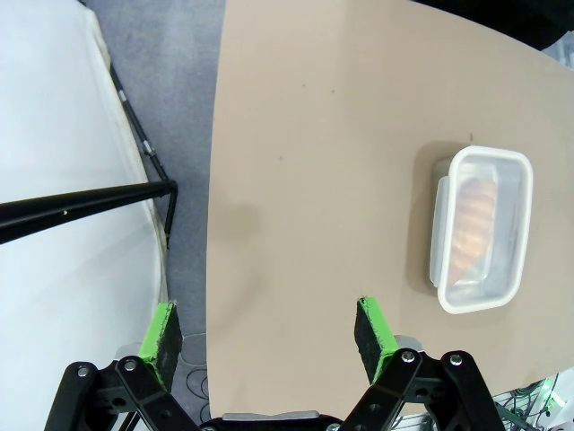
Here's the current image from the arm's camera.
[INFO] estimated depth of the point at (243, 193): 35.6 centimetres.
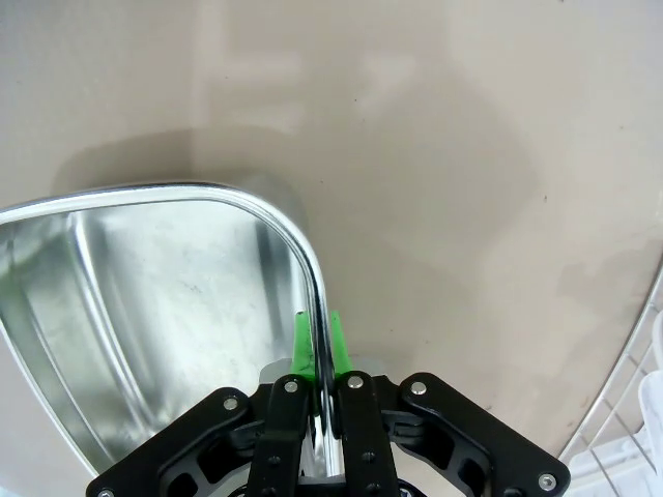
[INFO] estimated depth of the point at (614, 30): 10.6 centimetres.
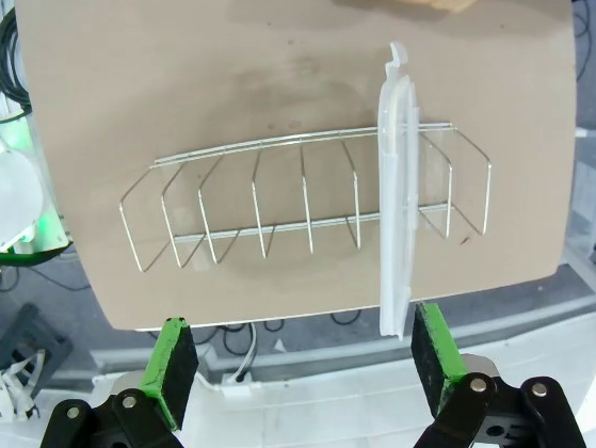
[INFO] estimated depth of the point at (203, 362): 163.0 centimetres.
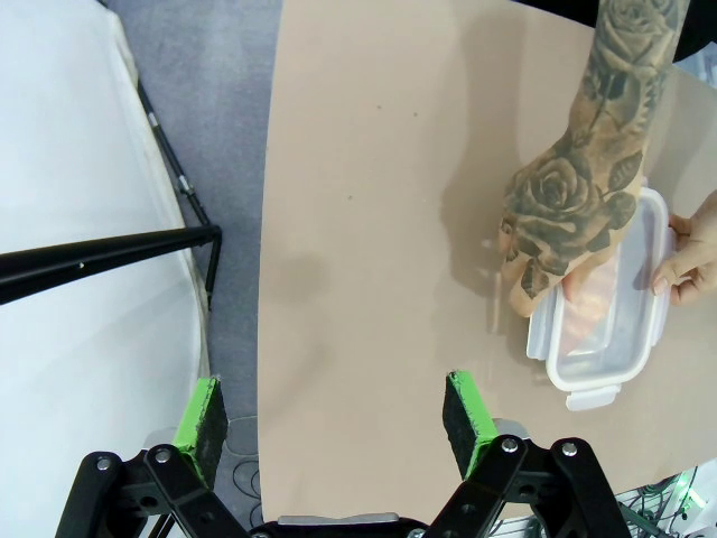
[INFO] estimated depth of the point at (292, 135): 33.9 centimetres.
